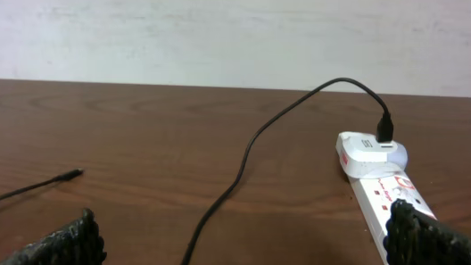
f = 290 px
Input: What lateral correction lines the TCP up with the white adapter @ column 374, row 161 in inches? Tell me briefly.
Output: My estimate is 6.0 inches to the right.
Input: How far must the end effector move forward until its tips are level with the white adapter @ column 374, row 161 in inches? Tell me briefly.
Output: 8.3 inches or so.
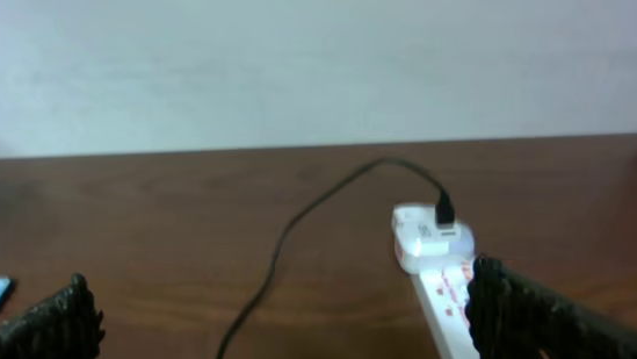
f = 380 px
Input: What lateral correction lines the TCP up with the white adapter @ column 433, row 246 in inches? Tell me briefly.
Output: My estimate is 5.9 inches to the right.
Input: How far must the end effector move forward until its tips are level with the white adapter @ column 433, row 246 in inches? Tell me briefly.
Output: 8.5 inches or so.
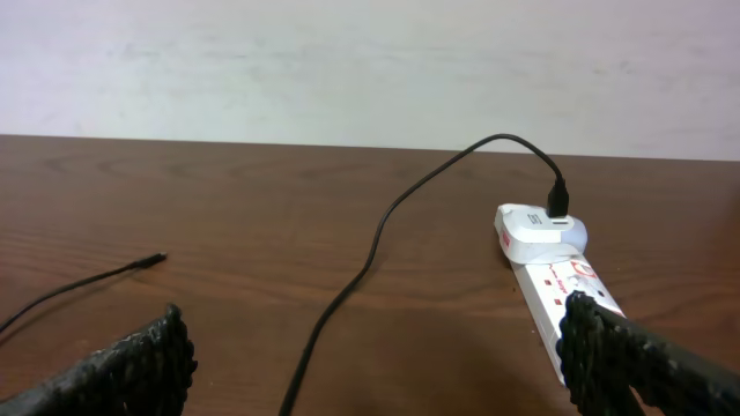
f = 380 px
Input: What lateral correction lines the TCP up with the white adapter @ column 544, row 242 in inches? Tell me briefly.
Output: My estimate is 6.0 inches to the right.
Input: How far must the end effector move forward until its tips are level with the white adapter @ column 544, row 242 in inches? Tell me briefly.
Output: 8.3 inches or so.
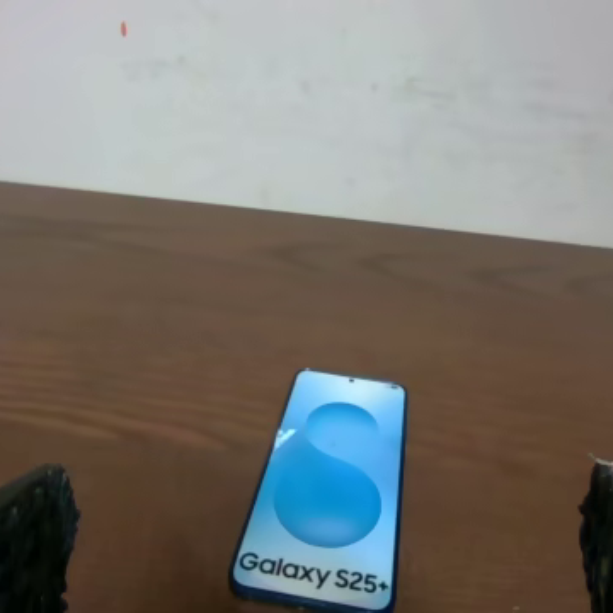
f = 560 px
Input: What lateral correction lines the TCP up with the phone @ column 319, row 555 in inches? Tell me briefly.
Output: My estimate is 0.3 inches to the left.
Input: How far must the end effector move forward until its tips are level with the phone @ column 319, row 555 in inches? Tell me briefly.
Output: 4.2 inches or so.
